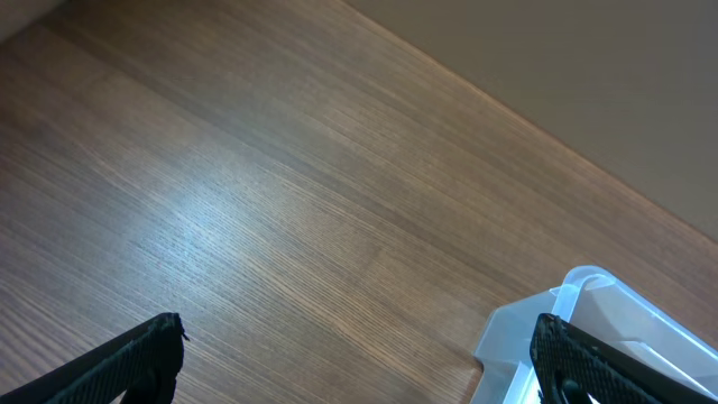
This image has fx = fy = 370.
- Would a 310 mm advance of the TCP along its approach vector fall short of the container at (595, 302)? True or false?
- false
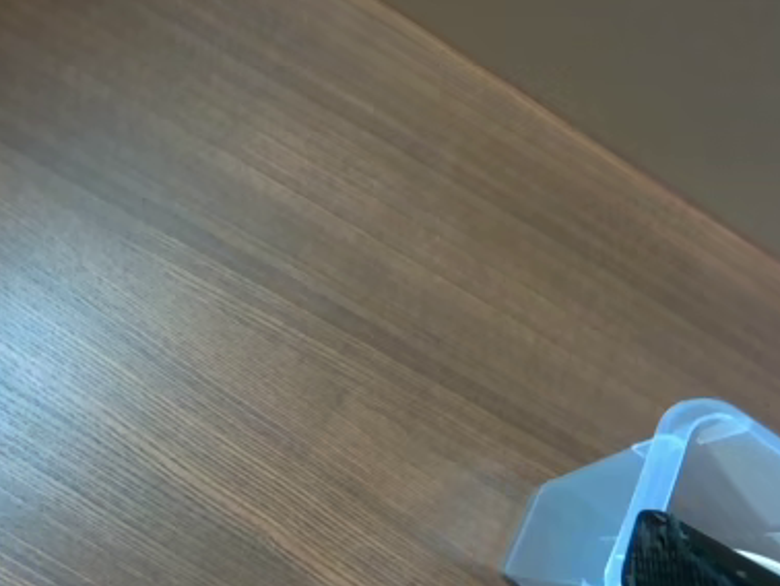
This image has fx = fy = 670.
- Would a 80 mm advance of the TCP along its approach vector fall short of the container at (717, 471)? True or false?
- true
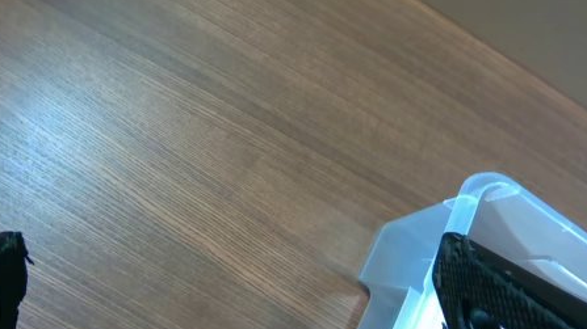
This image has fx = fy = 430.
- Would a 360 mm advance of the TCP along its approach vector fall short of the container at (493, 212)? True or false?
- false
